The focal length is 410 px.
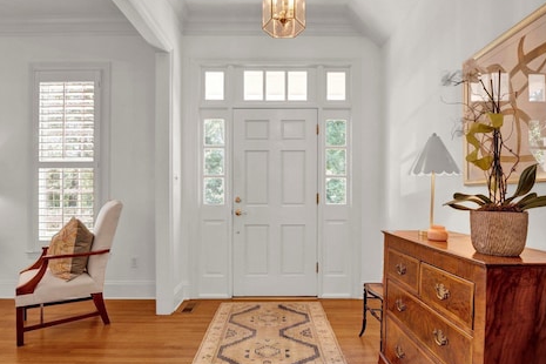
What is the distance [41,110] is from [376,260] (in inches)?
158

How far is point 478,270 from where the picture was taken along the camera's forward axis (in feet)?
4.83

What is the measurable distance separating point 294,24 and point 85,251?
256cm

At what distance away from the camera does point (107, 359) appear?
9.34 feet

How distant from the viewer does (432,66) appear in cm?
306

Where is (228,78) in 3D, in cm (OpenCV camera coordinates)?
(-49, -113, 450)

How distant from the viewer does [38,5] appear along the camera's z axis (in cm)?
425

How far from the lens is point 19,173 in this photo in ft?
14.8

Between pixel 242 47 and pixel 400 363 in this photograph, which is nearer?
pixel 400 363

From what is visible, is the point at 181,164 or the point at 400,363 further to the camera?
the point at 181,164

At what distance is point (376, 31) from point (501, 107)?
8.12 feet

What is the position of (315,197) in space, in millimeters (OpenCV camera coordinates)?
(467, 177, 4484)

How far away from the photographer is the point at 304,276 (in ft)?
14.7

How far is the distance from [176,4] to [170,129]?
1.24 m

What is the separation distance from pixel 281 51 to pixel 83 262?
2.91 metres

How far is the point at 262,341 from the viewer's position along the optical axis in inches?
124

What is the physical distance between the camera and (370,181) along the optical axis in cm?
448

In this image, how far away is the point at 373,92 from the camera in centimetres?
451

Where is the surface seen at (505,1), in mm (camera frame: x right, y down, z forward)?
(1191, -922, 2106)

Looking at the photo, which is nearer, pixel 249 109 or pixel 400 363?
pixel 400 363

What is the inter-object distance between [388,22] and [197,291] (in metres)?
3.37
